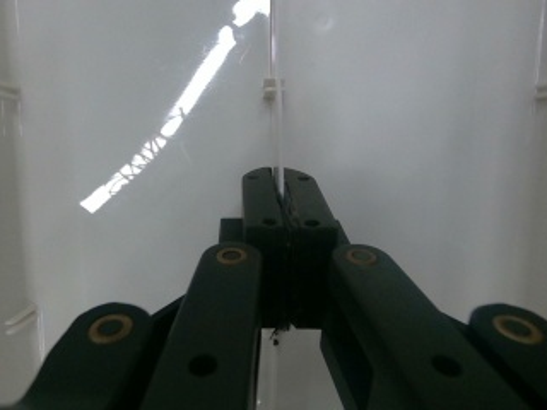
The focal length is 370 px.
How much extra distance from the camera does pixel (67,130) have compared with pixel (534,333) (millimeters)?
=> 69 mm.
Which of pixel (489,313) and pixel (503,294) is the camera farther from?
=> Pixel (503,294).
I want to know how far pixel (146,151) is from the camera. In millimeters, please.
=> 134 mm.
I want to know how far pixel (481,263) is from the camera. In millimeters, please.
=> 147 mm.
Checking: how far is pixel (534,333) from pixel (481,263) (millimeters)?
=> 91 mm.
